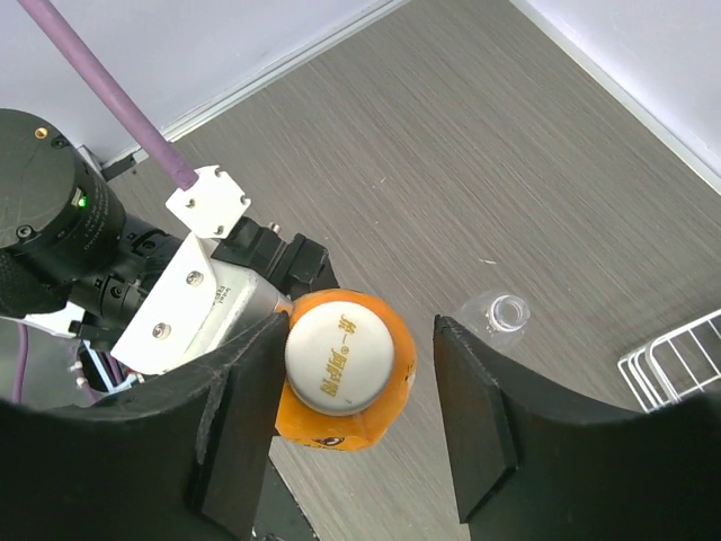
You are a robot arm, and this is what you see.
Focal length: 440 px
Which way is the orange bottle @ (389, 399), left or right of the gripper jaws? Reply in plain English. To grasp the orange bottle @ (389, 399), the jaws have to slide right.
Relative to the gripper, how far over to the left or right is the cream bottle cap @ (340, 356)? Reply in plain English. The horizontal offset in the image from the tool tip to the cream bottle cap @ (340, 356) is 0.4 cm to the left.
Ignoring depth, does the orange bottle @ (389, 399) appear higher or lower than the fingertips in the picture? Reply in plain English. The orange bottle @ (389, 399) is lower in the picture.
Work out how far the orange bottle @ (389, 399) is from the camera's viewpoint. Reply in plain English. The range from the camera to the orange bottle @ (389, 399) is 15.1 cm.
